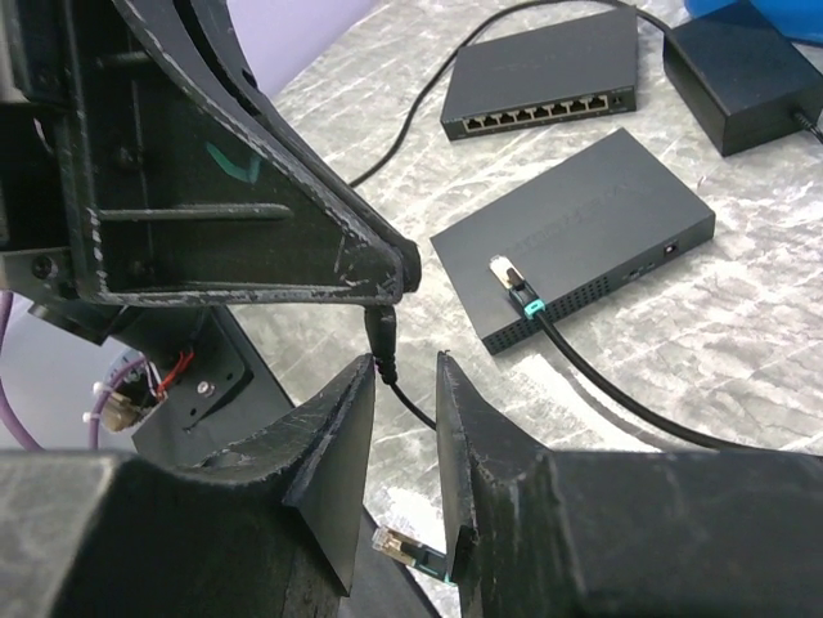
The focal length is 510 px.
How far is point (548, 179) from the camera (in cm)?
35.8
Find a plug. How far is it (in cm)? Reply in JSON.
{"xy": [382, 331], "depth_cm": 14.3}
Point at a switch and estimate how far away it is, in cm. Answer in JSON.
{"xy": [579, 231], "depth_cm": 32.7}
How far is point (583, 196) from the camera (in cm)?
33.9
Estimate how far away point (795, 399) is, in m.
0.25
